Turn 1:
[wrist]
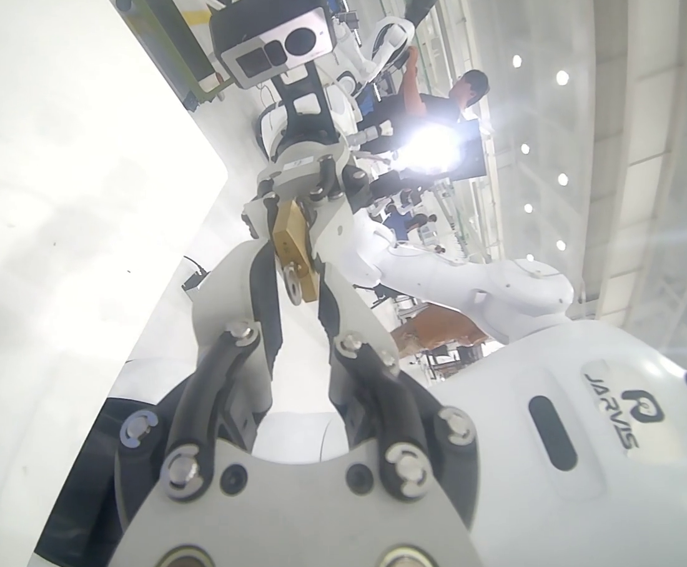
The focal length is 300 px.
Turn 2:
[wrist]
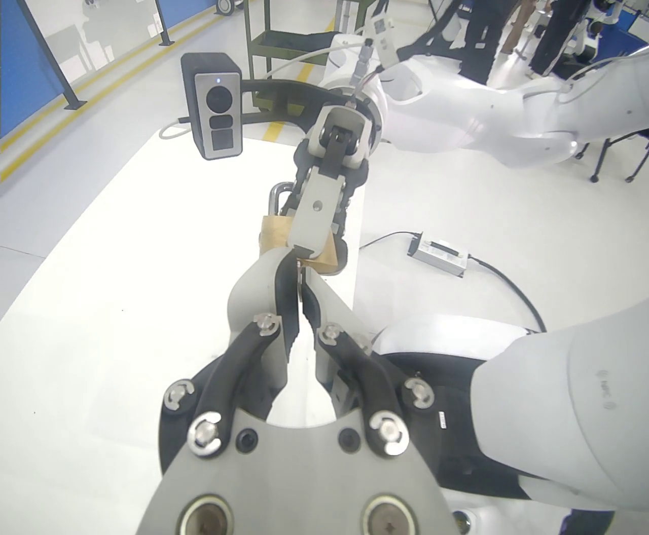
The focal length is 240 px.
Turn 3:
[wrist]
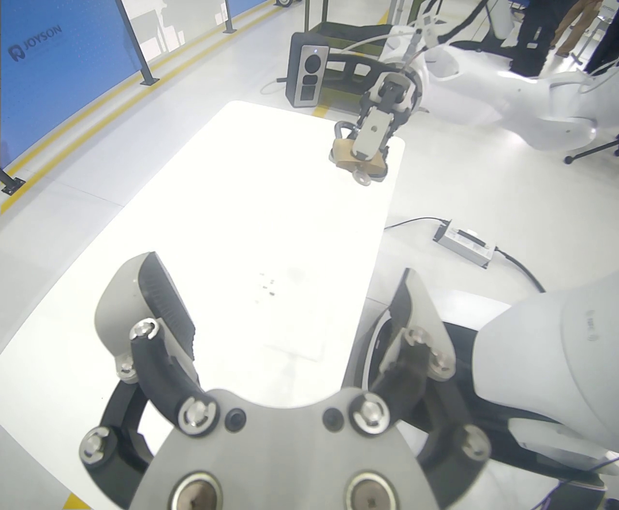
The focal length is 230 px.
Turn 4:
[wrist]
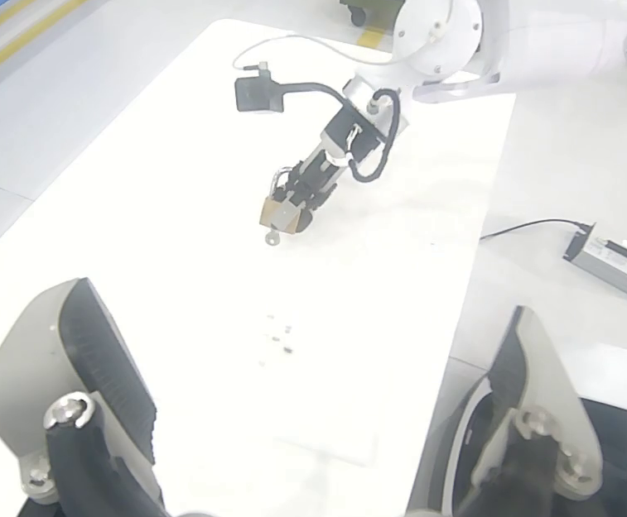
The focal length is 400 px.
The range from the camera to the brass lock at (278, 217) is 46.2 cm.
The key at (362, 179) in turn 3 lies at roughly 20.4 cm from the camera.
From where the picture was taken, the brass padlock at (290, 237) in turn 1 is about 13.4 cm away.
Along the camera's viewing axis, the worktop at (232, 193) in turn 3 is 56.4 cm out.
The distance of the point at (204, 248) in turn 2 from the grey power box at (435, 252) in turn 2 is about 109.0 cm.
